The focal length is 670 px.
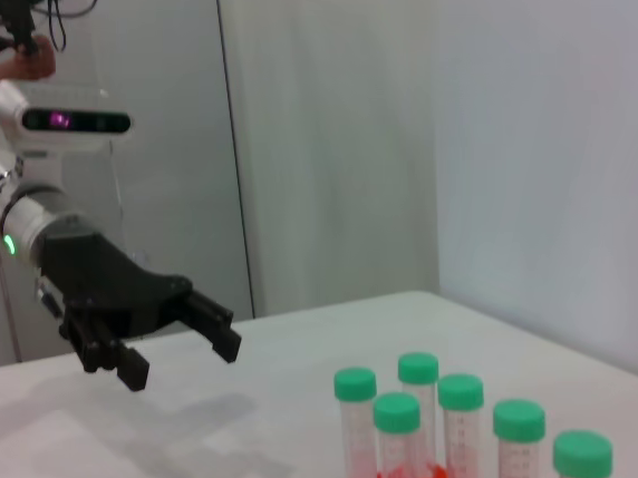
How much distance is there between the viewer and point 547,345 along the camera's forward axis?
71.1 centimetres

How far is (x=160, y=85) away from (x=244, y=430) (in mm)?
1318

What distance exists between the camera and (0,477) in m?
0.506

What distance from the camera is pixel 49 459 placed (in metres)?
0.530

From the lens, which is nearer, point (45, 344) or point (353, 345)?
point (353, 345)

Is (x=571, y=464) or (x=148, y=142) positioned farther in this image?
(x=148, y=142)

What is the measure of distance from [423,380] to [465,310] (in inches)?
20.63

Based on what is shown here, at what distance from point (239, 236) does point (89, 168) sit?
42.0 cm

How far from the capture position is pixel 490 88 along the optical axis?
0.736 m

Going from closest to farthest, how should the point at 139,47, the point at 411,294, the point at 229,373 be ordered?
the point at 229,373, the point at 411,294, the point at 139,47

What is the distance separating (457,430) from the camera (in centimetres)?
31.4

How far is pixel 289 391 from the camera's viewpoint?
2.075ft

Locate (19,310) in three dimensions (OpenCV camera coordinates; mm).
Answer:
(-782, 187, 1770)

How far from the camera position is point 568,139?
2.090 ft

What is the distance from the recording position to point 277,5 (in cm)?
137.7

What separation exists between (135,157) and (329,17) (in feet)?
2.471

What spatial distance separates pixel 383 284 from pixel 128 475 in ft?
2.346

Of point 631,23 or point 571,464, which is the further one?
point 631,23

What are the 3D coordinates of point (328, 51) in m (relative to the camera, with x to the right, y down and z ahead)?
(0.017, -0.336, 1.221)

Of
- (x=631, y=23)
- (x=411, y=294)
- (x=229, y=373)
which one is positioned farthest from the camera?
(x=411, y=294)

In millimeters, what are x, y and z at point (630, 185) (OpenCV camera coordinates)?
(264, -45, 581)

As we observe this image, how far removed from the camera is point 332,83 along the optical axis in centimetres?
122.1

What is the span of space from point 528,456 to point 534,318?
478mm
